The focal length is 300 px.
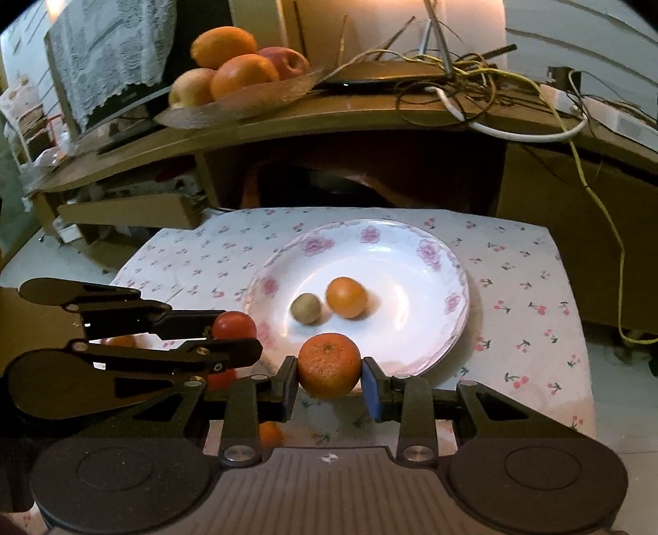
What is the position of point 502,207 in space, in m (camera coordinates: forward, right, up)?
(0.270, 0.176, 0.085)

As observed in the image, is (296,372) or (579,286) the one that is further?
(579,286)

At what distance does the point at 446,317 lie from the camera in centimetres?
18.9

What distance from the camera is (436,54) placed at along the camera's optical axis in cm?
36.0

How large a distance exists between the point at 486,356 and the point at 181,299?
0.269m

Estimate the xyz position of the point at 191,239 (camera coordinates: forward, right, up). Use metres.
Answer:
(0.349, -0.175, 0.063)

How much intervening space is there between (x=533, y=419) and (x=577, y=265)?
1.047ft

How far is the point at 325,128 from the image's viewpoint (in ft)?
0.907

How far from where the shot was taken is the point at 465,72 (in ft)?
0.917

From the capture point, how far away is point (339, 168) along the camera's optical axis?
335 millimetres

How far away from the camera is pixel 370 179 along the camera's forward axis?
0.325 m

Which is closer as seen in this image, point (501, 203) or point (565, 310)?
point (565, 310)

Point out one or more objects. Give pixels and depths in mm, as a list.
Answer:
- orange [329,365]: 119 mm

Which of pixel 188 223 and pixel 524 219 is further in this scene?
pixel 188 223

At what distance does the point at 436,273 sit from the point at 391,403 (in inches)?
5.90

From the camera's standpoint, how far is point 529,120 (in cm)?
20.2

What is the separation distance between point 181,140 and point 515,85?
1.767ft

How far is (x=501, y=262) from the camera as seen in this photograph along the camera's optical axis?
0.235 meters
